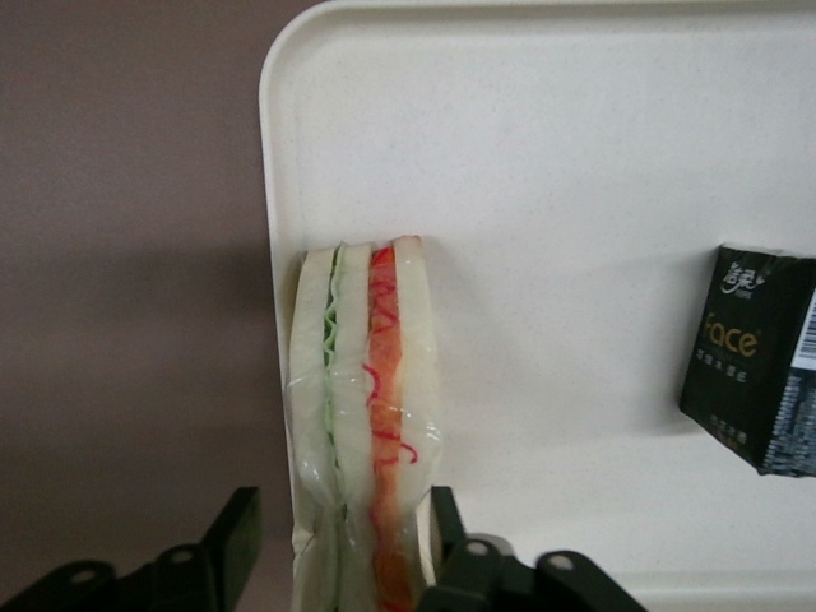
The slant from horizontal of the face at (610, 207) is 0°.
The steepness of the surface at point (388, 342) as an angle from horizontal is 43°.
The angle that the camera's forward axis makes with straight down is 11°.
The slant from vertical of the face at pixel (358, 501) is 69°.
